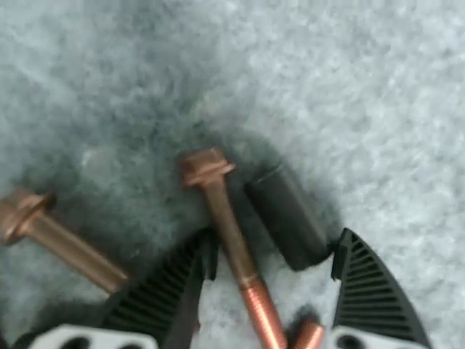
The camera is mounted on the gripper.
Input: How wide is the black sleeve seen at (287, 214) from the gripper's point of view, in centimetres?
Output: around 1.6 cm
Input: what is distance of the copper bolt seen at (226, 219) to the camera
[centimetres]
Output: around 10.8 cm
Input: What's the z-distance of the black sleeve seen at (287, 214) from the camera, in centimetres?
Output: around 10.7 cm
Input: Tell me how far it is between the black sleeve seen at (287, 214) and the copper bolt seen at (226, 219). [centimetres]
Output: around 2.0 cm
